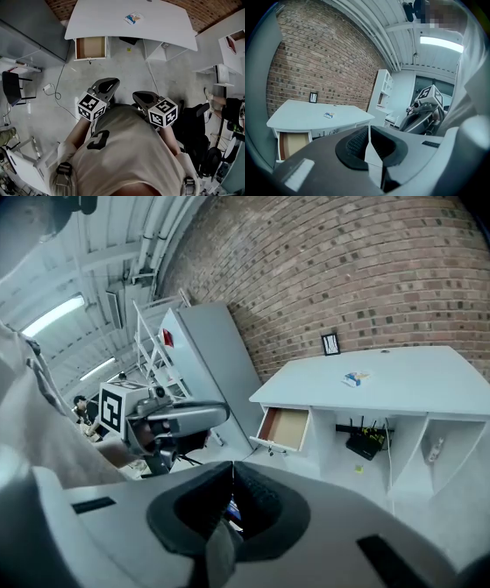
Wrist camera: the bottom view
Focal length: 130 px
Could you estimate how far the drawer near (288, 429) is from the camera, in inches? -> The drawer near (288, 429) sits about 32.1 in away.
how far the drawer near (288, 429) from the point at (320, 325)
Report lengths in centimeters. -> 78.0 cm
